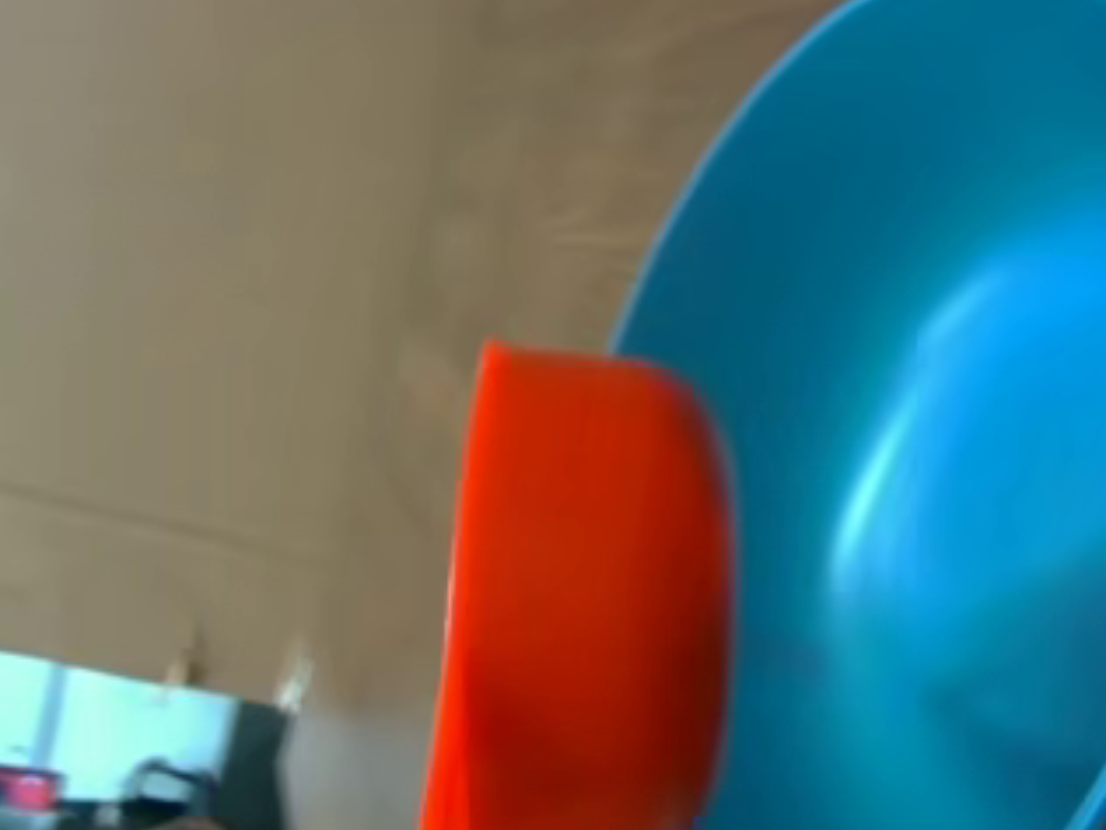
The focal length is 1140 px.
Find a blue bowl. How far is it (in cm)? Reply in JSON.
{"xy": [946, 306], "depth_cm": 23.9}
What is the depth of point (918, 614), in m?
0.242
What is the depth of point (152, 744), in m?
3.661
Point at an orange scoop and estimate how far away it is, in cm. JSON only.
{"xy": [589, 607], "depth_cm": 11.0}
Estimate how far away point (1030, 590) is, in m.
0.215
